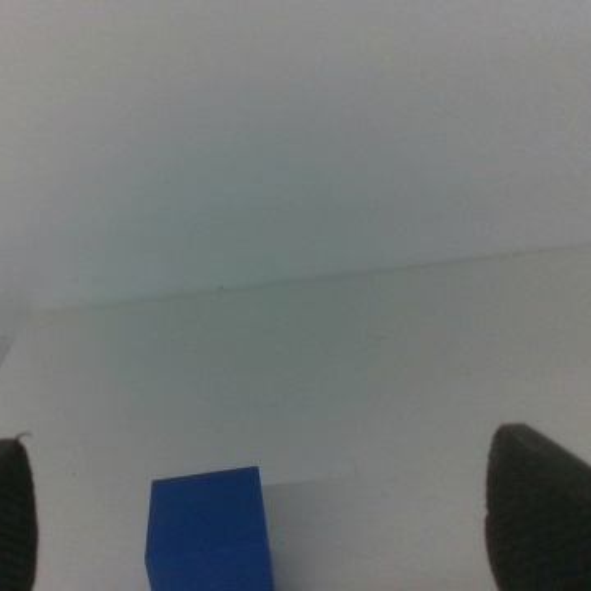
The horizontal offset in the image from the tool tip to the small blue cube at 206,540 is 17 mm to the left.
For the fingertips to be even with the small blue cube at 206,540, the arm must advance 147 mm.
